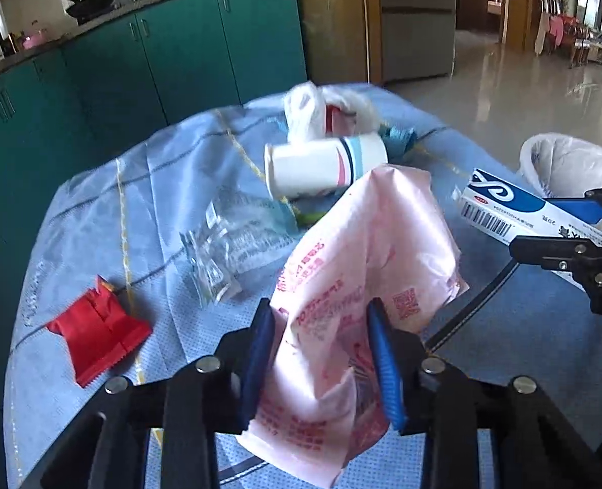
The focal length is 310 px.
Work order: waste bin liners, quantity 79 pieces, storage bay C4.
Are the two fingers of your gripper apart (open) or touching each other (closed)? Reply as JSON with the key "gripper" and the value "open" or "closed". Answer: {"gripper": "open"}
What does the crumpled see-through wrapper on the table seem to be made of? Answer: Thin clear plastic
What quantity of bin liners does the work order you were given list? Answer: 79 pieces
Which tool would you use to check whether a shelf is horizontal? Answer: A spirit level
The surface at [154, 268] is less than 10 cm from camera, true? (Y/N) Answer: N.
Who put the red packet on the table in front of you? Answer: I can't tell from the photo who put it there.
